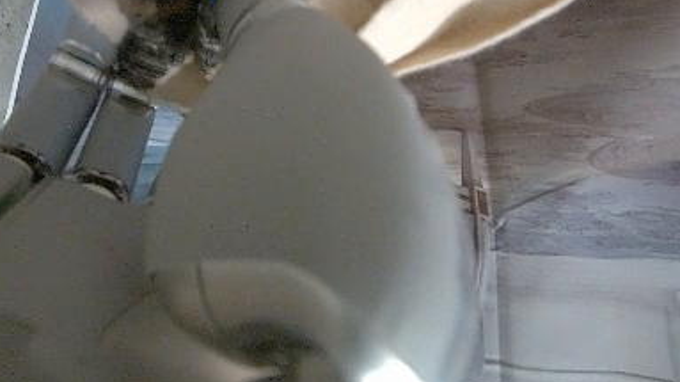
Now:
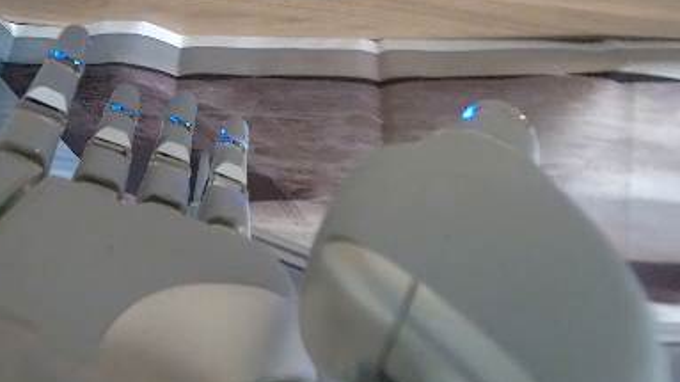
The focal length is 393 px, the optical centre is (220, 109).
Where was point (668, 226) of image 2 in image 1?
out of view
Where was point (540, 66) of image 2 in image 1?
out of view
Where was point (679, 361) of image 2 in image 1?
out of view
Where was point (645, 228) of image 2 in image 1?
out of view
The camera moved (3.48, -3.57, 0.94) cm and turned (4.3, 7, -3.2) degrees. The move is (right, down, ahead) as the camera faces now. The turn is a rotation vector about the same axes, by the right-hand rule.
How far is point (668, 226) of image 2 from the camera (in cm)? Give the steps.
Match in image 1: out of view, so can't triangulate
Depth ~ 38.9 cm
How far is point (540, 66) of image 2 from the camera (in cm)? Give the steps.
Match in image 1: out of view, so can't triangulate
Depth ~ 41.8 cm
